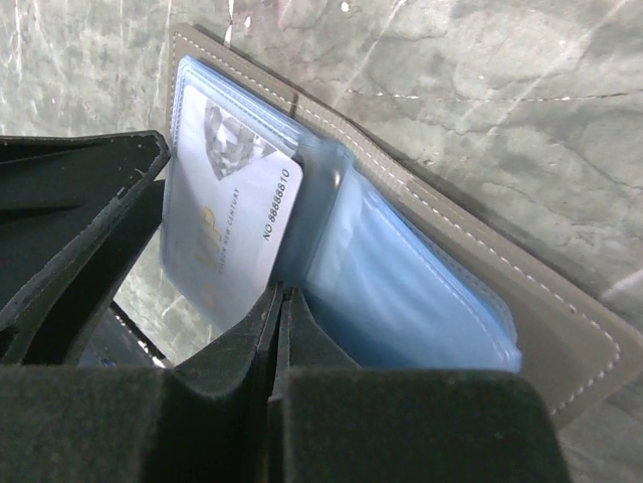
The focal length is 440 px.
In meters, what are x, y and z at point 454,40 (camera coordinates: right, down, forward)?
(0.029, -0.044, 0.096)

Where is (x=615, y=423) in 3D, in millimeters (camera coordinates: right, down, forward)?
(66, 41, 101)

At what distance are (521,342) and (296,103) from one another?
88 millimetres

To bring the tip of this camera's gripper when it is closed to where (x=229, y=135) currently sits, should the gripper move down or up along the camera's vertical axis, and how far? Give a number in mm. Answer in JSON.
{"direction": "up", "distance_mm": 50}

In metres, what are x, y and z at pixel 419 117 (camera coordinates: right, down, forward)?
(0.024, -0.030, 0.107)

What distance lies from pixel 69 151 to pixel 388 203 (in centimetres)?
10.3

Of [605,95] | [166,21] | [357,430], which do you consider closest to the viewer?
[357,430]

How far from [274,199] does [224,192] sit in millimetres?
23

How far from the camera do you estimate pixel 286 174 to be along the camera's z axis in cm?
12.1

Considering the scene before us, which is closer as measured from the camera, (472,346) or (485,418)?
(485,418)

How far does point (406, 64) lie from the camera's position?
104 mm

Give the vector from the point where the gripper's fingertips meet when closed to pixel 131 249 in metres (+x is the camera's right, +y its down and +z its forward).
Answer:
(-0.061, -0.015, 0.017)

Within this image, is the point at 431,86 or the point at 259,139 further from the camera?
the point at 259,139

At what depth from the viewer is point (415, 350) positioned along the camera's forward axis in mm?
117

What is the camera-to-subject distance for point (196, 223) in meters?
0.157

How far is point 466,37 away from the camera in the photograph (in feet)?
0.309

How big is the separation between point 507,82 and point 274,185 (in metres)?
0.064

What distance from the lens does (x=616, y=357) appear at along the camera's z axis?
95 mm

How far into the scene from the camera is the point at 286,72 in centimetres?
12.8

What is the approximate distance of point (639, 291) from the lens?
0.294ft

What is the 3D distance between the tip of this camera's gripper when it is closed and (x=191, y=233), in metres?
0.043

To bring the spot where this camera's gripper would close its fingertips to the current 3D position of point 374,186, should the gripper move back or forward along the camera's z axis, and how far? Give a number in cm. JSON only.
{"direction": "back", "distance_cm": 3.0}

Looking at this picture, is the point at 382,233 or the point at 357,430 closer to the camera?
the point at 357,430

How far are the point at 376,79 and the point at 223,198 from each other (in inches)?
2.43

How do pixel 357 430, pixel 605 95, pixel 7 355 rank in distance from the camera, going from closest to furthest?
pixel 357 430, pixel 605 95, pixel 7 355

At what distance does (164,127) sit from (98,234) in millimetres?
68

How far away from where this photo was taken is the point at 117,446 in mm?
29
